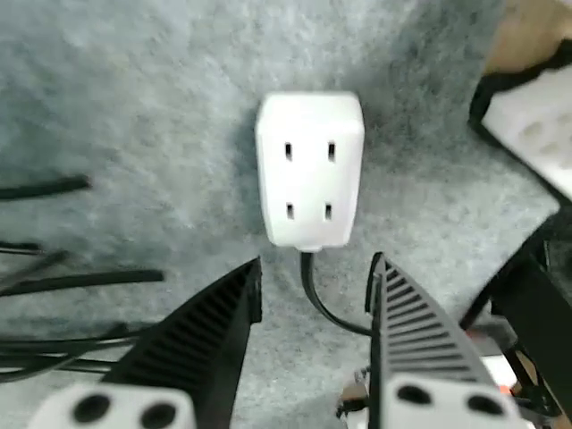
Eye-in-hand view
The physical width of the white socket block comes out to 0.030 meters.
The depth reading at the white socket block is 0.118 meters.
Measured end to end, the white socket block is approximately 0.054 meters.
